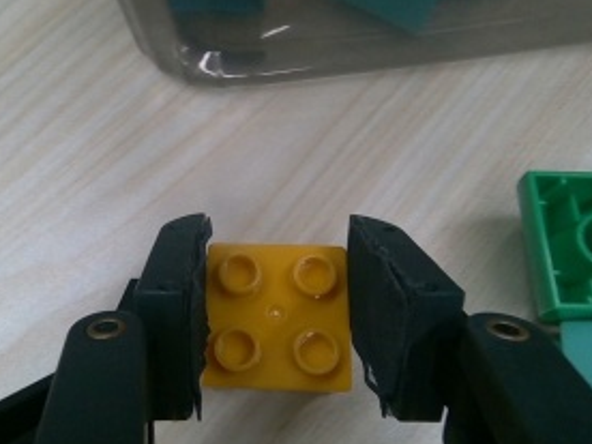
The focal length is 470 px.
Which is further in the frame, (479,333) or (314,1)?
(314,1)

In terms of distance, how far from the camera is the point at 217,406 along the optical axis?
109 millimetres

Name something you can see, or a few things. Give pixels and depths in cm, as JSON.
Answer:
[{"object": "yellow brick", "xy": [277, 316], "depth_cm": 9.5}]

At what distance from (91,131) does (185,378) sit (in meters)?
0.090

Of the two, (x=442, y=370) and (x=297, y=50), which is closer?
(x=442, y=370)

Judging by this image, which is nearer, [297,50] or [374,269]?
[374,269]

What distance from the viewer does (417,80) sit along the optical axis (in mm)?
149

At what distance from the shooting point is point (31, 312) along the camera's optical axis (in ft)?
0.375

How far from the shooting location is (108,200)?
127 millimetres

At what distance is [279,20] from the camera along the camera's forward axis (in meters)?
0.151

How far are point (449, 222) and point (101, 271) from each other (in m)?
0.095

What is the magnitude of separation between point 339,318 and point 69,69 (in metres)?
0.115

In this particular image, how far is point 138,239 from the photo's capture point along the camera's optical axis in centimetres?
12.4

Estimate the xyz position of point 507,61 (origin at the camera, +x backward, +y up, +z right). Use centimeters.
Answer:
(-15.4, 5.0, 6.5)

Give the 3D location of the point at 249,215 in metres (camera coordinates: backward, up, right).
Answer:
(-0.129, 0.002, -0.013)

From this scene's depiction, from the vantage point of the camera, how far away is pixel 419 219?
133 mm

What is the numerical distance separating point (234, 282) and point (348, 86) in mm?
80

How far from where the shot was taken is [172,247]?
8.7 centimetres
